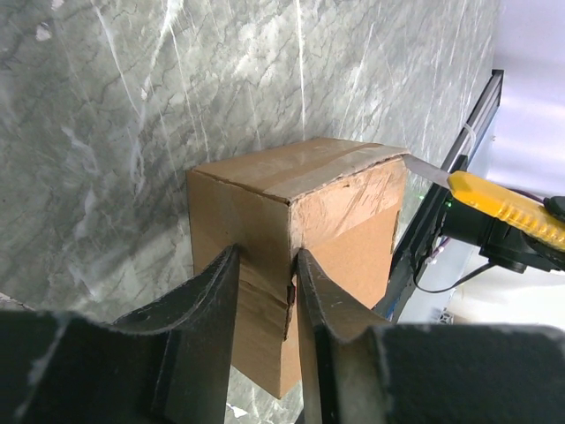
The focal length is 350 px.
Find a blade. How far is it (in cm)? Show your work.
Location: (417, 165)
Endpoints: (405, 159), (446, 180)
Span in the image = √((446 − 405)² + (180 − 159)²) = 46 px
True span ≈ 2.4 cm
Distance = focal length × true span ÷ span in the image = 350 × 2.4 ÷ 46 = 18.3 cm
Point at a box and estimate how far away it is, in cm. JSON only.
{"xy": [324, 196], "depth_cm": 13.8}
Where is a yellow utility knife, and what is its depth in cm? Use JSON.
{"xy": [495, 200], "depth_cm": 16.8}
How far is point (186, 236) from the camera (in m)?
0.17
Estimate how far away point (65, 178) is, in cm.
12.0
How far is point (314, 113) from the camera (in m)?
0.22
